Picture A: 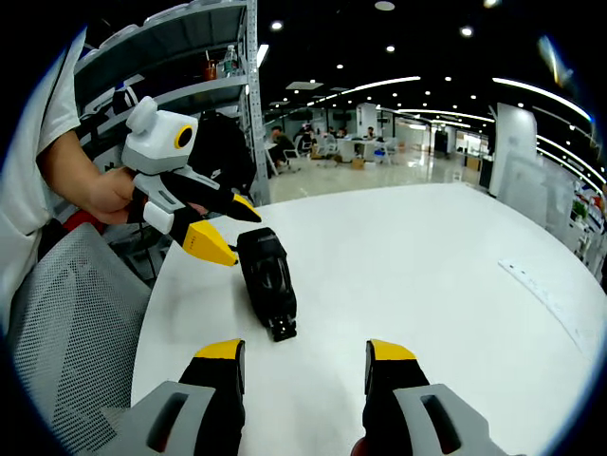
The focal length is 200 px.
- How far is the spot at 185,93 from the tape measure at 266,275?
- Around 37.4 inches, point to point.
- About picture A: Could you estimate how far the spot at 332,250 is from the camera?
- I'd estimate 13.3 inches.
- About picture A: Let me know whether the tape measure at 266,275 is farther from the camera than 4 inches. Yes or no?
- yes
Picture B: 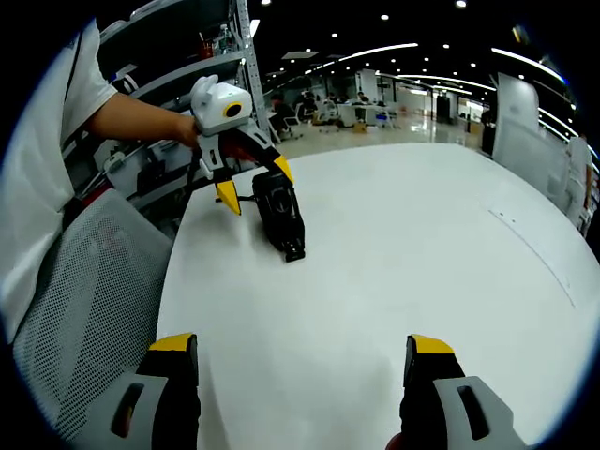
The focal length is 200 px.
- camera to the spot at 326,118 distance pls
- About 182.2 inches.
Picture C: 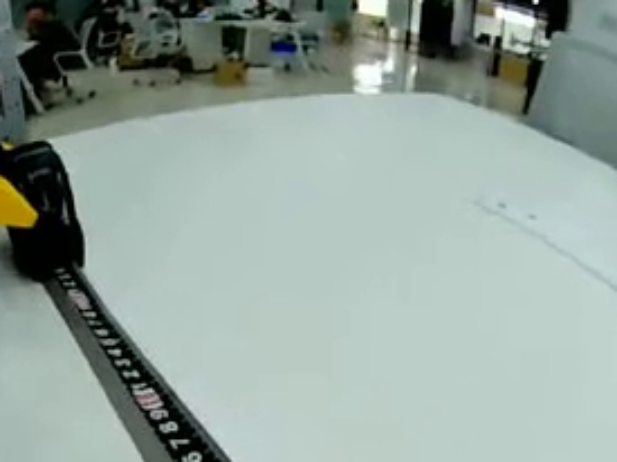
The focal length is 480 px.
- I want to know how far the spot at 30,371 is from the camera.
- About 8.4 inches.
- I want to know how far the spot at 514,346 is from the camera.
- 10.0 inches from the camera.
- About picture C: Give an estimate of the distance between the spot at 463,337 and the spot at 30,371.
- Roughly 9.5 inches.
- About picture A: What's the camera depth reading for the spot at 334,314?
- 8.7 inches or so.
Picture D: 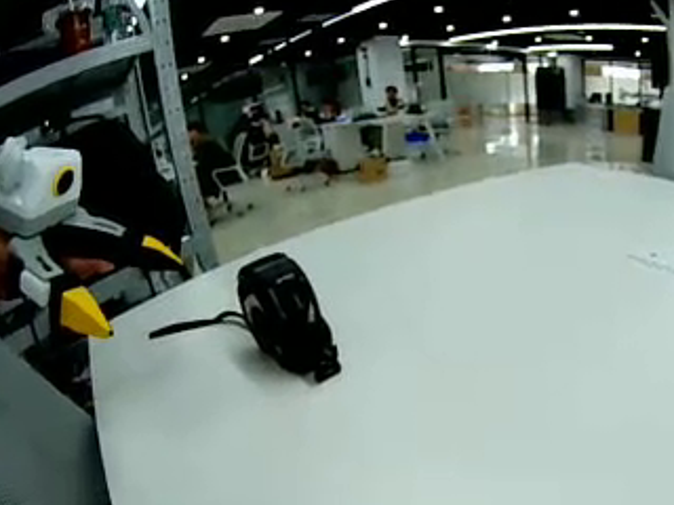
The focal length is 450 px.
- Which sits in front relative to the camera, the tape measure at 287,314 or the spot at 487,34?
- Going with the tape measure at 287,314.
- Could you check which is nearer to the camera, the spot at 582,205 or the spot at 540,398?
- The spot at 540,398.
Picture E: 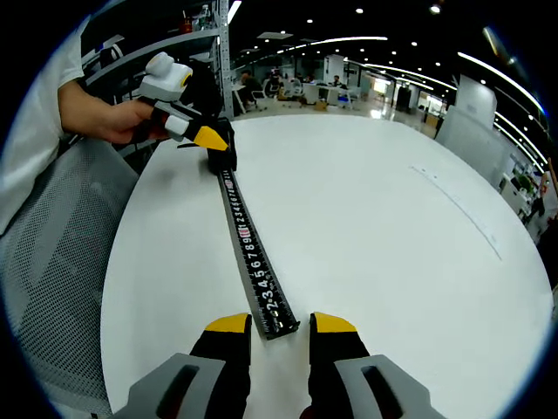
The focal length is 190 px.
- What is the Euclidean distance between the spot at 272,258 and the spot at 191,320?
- Straight line: 3.6 inches.
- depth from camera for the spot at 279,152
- Maybe 14.1 inches.
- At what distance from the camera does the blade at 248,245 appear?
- It's 6.7 inches away.
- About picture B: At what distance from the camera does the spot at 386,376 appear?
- Approximately 4.8 inches.
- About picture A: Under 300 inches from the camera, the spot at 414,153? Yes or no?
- yes
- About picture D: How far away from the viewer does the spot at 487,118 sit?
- 226.7 inches.
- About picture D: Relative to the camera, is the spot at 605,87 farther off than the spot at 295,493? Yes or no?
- yes
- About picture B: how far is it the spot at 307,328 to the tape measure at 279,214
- Best guess: 5.5 inches.
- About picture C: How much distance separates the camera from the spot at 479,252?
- The depth is 13.8 inches.
